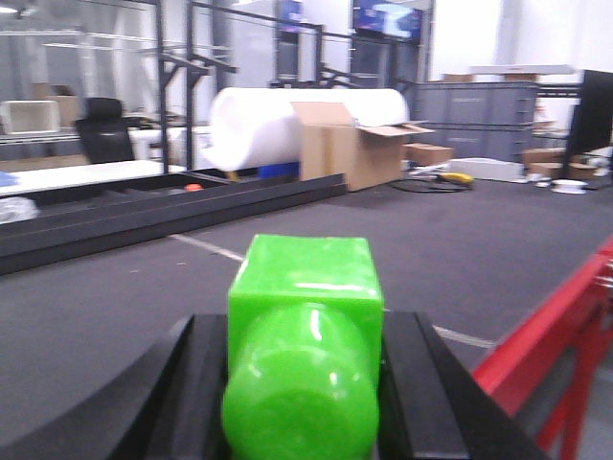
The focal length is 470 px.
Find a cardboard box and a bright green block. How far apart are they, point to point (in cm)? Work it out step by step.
Cardboard box: at (337, 148), depth ≈ 176.6 cm
Bright green block: at (305, 315), depth ≈ 9.7 cm
Offset across the image ≈ 29.6 cm
Depth offset = 176.6 − 9.7 = 166.9 cm
Straight-line distance = √(offset across the image² + depth offset²) = √(29.6² + 166.9²) = 169.5 cm
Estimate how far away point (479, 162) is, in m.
2.162
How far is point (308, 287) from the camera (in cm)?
10.2
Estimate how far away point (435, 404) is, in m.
0.085
